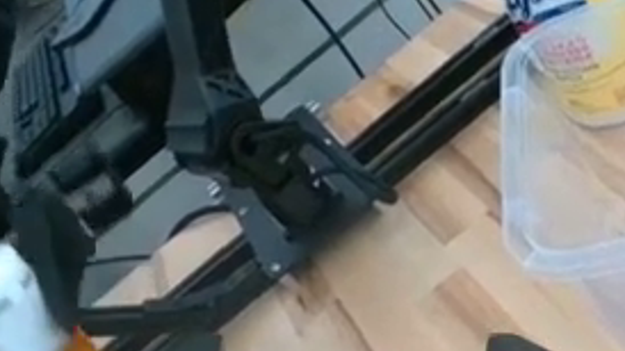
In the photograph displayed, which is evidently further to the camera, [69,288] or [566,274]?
[69,288]

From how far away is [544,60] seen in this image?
0.48 metres

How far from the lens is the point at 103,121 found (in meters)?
1.00

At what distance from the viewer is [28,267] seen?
370 millimetres

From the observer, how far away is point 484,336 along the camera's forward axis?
50.6 cm

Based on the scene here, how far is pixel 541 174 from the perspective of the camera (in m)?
0.41

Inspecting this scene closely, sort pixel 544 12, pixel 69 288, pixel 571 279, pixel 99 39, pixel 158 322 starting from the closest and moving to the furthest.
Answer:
1. pixel 571 279
2. pixel 69 288
3. pixel 544 12
4. pixel 158 322
5. pixel 99 39

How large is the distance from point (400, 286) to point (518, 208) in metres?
0.23

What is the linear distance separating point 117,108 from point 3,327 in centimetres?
67.5

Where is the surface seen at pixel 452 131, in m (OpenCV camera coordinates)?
(0.125, -0.038, 0.672)

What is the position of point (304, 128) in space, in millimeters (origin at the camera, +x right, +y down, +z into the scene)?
(-8, -43, 711)

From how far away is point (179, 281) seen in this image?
76.5cm

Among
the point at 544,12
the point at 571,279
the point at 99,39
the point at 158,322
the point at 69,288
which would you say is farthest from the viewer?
the point at 99,39

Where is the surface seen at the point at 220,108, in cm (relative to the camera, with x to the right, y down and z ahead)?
(-7.3, -5.2, 58.8)

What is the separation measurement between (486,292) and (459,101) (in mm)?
211

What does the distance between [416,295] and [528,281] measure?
3.51 inches

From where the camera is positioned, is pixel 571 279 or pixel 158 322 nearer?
pixel 571 279

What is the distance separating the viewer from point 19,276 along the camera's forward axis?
36.0 cm

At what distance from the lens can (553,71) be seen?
502 millimetres

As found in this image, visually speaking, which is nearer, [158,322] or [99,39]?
[158,322]

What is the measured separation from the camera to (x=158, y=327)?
65.4 centimetres

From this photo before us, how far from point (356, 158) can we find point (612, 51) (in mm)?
269

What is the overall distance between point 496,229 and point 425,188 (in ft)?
0.31
